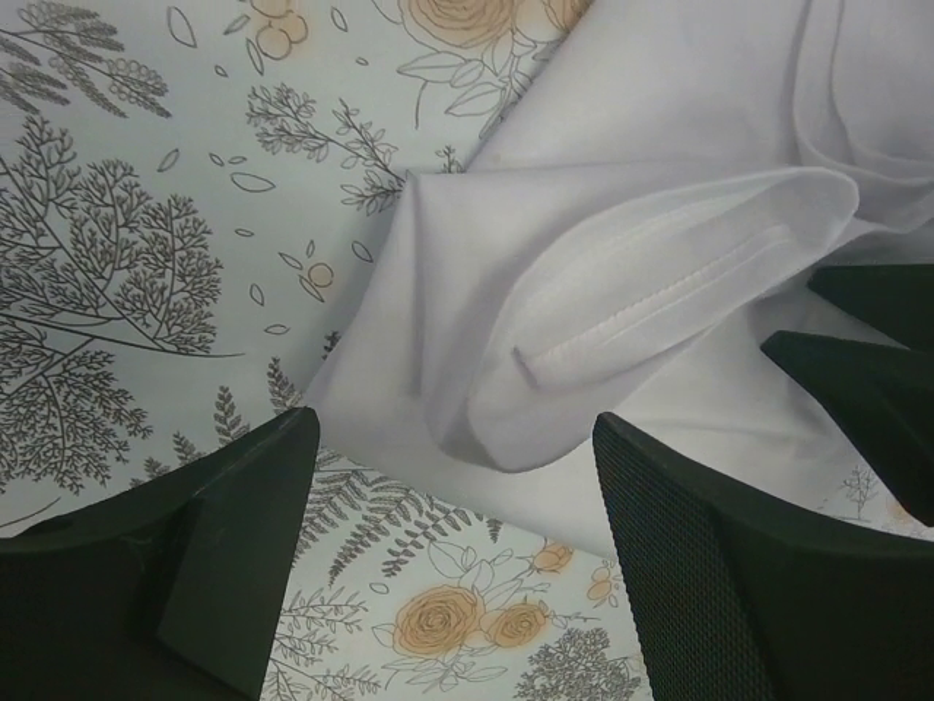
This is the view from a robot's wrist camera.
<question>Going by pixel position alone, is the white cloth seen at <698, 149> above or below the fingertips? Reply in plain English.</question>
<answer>The white cloth seen at <698, 149> appears above the fingertips in the photo.</answer>
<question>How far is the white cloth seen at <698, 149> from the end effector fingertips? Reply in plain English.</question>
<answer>The white cloth seen at <698, 149> is located 5.2 inches from the end effector's fingertips.</answer>
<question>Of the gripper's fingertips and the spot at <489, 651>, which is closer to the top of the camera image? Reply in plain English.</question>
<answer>The gripper's fingertips are nearer the top of the camera image than the spot at <489, 651>.</answer>
